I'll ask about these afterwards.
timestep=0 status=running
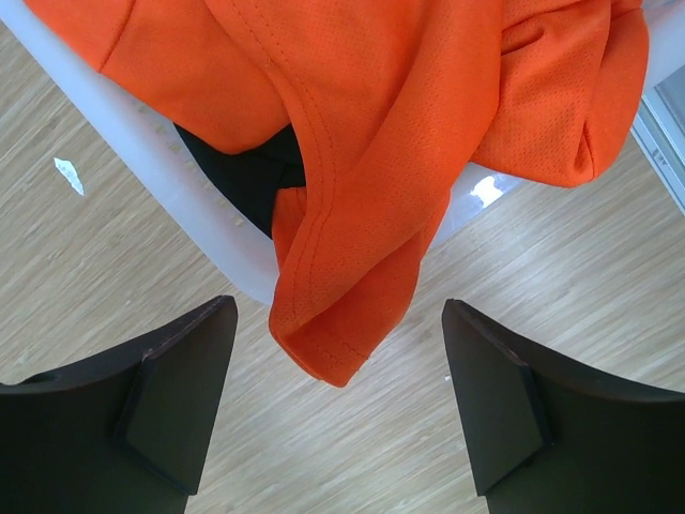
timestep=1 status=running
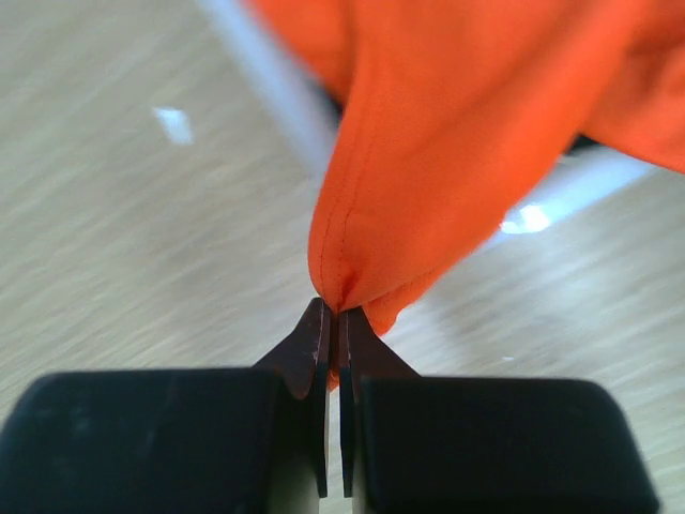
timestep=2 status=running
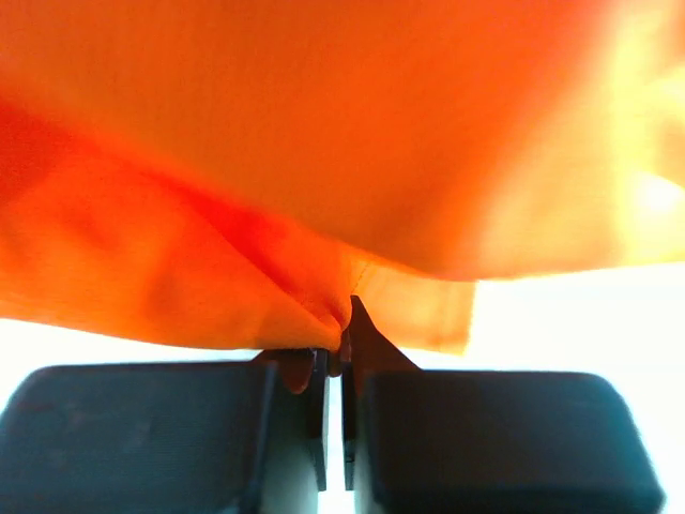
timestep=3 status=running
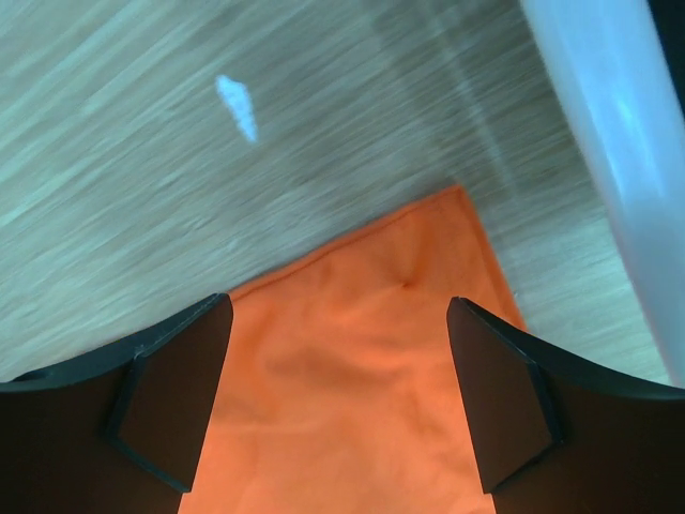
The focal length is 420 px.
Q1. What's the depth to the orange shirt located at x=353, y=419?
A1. It's 21.9 centimeters away.

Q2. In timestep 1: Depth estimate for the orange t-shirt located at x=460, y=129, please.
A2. It's about 17.4 centimeters away.

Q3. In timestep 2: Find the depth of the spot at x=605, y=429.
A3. Somewhere near 3.2 centimeters.

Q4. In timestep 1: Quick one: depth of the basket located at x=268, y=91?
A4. The basket located at x=268, y=91 sits about 18.0 centimeters away.

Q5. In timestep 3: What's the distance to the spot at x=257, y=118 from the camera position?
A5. 17.3 centimeters.

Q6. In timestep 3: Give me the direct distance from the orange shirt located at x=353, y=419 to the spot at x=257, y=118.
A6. It comes to 15.5 centimeters.

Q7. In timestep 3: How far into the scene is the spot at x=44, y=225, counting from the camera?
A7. Its depth is about 21.0 centimeters.

